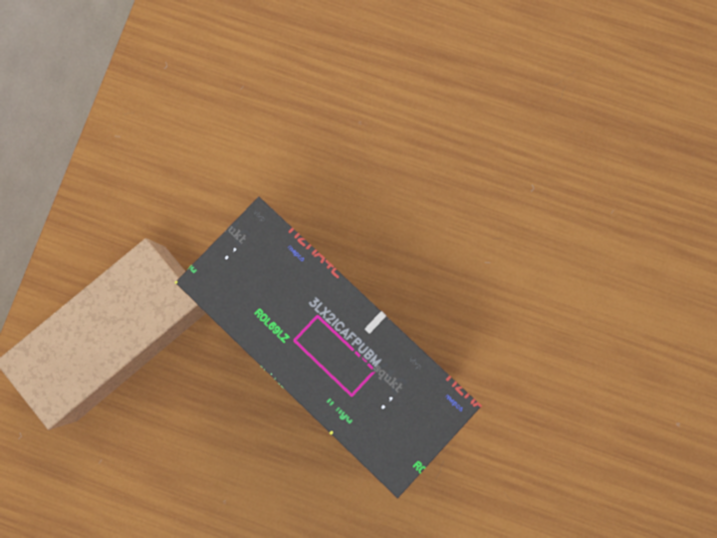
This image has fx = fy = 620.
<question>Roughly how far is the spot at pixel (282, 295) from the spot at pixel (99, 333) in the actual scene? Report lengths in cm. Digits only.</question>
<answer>16.0</answer>
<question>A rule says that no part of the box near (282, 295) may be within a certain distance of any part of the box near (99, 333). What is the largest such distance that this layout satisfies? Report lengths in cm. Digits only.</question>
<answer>1.0</answer>
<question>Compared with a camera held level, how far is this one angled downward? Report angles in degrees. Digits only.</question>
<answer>84</answer>
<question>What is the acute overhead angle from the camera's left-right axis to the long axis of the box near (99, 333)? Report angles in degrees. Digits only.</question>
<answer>40</answer>
